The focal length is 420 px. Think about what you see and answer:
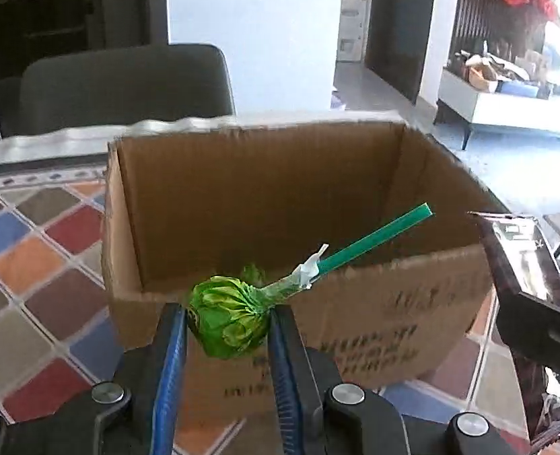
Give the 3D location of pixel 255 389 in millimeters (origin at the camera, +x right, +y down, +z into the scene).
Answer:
(-13, 97, 236)

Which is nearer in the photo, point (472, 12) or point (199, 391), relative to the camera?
point (199, 391)

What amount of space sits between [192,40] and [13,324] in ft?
3.827

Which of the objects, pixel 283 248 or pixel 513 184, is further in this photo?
pixel 513 184

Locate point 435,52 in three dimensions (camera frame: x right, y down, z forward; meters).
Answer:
(1.051, -1.118, 2.412)

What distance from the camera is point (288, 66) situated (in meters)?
1.387

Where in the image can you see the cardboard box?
(306, 323)

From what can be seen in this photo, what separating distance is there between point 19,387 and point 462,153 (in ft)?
7.937

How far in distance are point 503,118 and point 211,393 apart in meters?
2.500

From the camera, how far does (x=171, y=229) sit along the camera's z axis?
316 mm

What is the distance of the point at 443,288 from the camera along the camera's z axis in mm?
216

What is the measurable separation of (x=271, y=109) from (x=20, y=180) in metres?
1.111

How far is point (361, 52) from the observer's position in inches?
133.94

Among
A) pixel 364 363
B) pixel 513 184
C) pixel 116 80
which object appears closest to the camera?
pixel 364 363

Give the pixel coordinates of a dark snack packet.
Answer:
(517, 252)

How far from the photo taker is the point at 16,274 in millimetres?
347

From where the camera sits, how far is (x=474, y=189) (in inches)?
10.08

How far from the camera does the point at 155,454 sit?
0.070m

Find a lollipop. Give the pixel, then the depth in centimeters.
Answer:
(229, 318), 12.2 centimeters

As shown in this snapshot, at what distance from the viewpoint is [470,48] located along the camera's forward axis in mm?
2230
